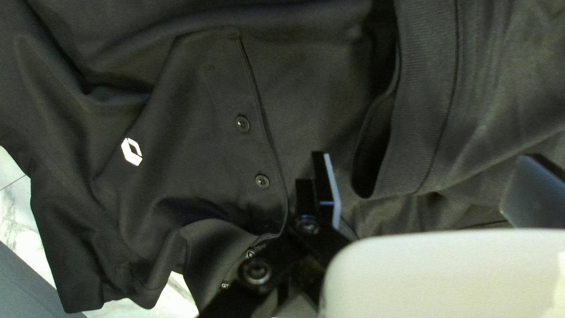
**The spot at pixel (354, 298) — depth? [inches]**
2.6

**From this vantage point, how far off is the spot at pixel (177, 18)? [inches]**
7.5

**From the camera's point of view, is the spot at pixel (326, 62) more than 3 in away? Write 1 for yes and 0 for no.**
1

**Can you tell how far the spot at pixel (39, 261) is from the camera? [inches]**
15.3

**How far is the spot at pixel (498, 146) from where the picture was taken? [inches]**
7.3

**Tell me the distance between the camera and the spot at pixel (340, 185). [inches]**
9.0

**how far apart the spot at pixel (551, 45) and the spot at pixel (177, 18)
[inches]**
8.0

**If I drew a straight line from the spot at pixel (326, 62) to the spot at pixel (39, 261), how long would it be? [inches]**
16.5

